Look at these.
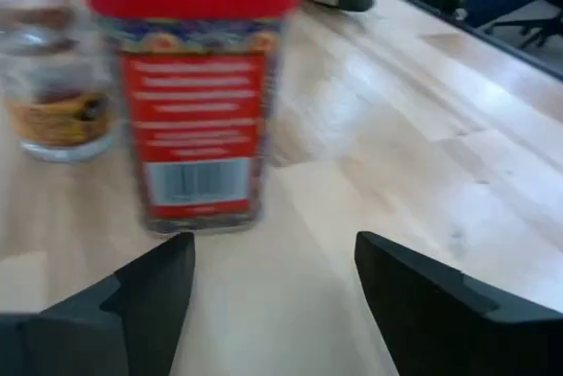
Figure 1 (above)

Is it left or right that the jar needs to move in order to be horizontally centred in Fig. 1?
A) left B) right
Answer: B) right
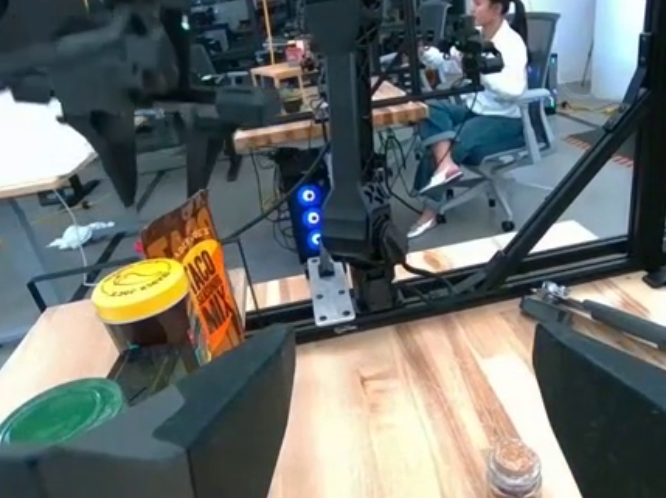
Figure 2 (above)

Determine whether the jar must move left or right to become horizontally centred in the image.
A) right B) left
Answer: B) left
